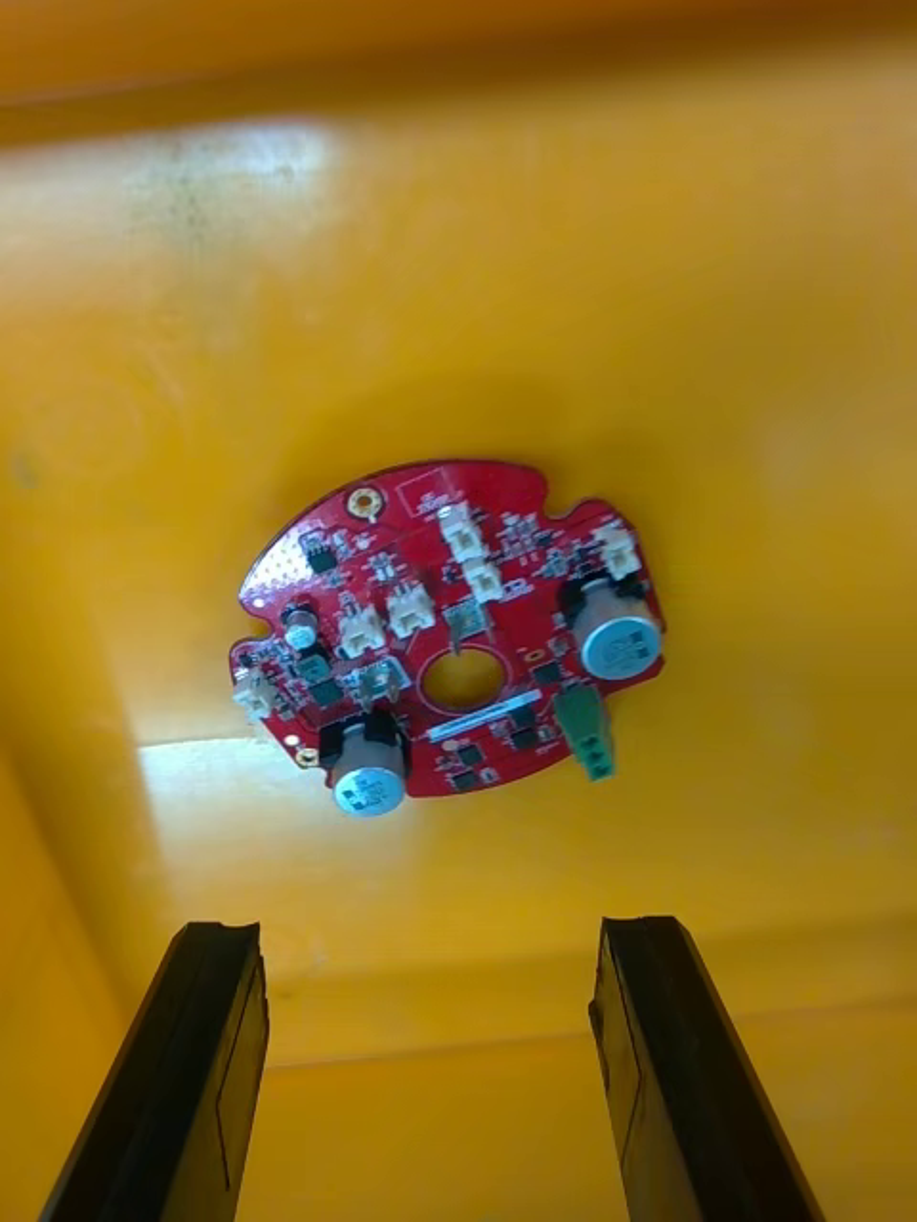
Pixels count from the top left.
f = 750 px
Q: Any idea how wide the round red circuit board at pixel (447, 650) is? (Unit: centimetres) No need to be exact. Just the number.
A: 9
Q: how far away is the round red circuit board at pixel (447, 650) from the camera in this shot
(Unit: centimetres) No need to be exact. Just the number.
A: 16
